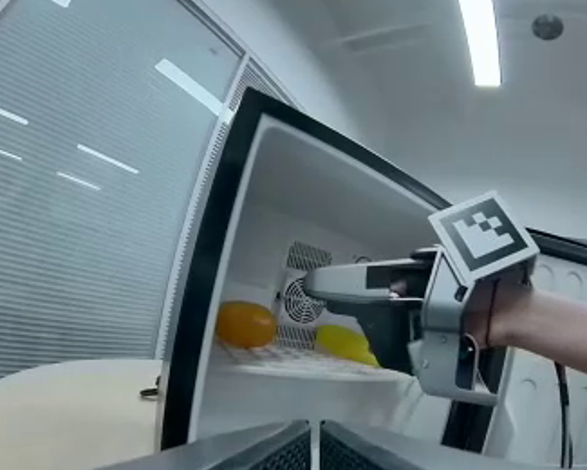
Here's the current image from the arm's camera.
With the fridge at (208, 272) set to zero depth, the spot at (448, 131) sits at 99.8in.
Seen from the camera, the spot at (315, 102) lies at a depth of 82.9in.
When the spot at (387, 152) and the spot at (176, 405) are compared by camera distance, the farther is the spot at (387, 152).
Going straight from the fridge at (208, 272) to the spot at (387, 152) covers 129.4in.
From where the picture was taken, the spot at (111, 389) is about 20.2in away.
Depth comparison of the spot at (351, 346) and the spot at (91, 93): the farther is the spot at (91, 93).
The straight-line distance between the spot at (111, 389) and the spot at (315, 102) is 86.7in.
